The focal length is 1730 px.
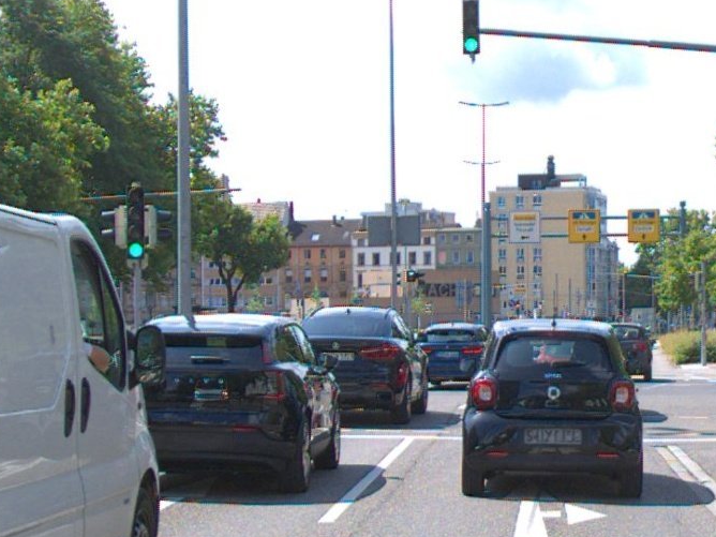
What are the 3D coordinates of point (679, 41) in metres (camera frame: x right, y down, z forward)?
(5.03, -3.42, 26.90)

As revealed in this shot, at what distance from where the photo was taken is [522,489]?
50.4 feet

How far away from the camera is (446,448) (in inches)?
799

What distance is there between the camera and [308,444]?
50.0ft

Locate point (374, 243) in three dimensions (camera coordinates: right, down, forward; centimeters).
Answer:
(59, -78, 5759)

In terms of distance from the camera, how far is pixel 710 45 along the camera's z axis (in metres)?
26.8

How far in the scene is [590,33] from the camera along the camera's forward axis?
27133 mm

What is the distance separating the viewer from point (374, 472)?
17.2 metres

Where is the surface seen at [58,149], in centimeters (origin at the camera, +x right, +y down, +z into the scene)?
(-921, -350, 5543)

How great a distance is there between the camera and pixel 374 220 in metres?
57.6

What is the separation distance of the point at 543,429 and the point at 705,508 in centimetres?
170

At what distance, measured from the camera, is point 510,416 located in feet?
49.1

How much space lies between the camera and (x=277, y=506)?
13996 millimetres

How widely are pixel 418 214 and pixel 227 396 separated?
141 ft
